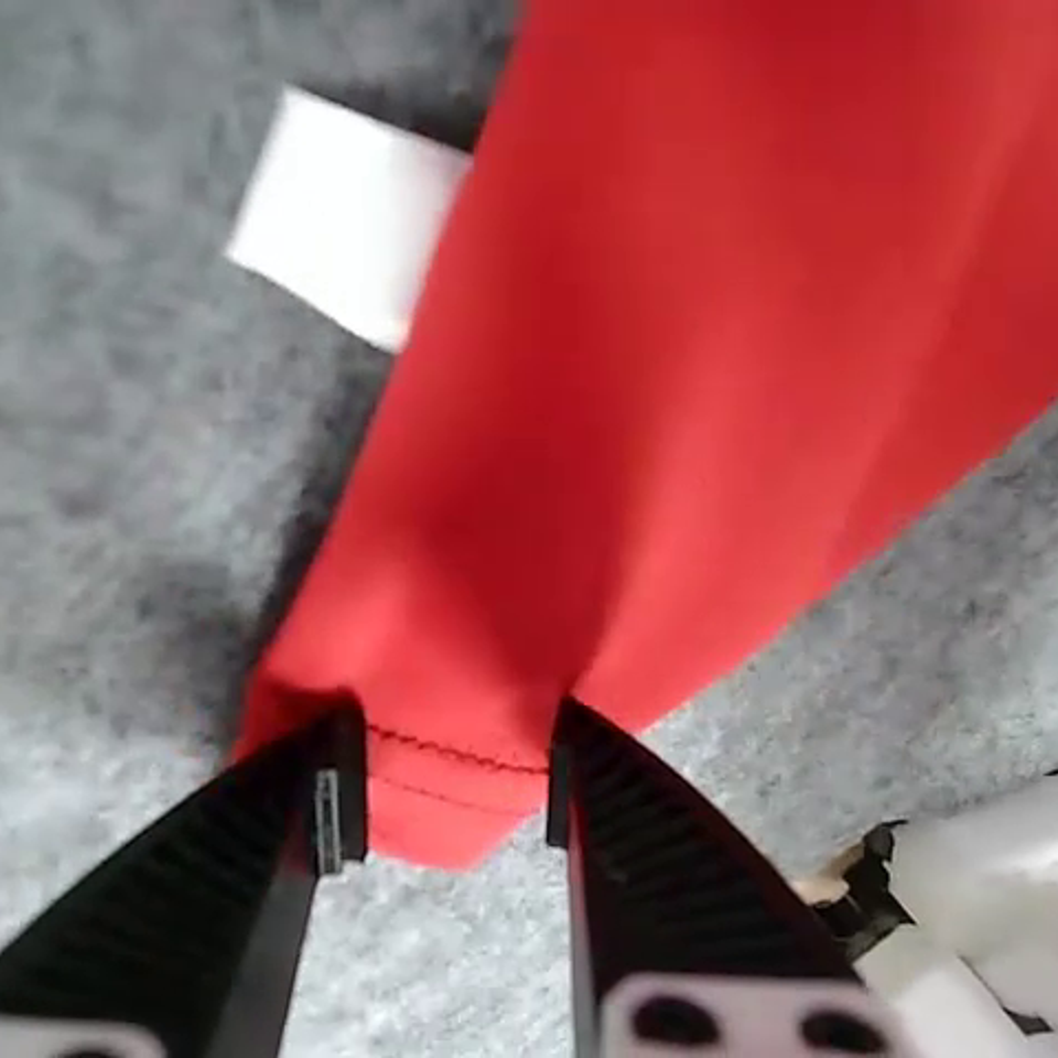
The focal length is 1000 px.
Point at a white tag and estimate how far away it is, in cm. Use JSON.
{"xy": [347, 199], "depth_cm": 9.0}
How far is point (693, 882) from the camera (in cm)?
9.1
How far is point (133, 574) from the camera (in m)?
0.107
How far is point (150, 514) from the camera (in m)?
0.103
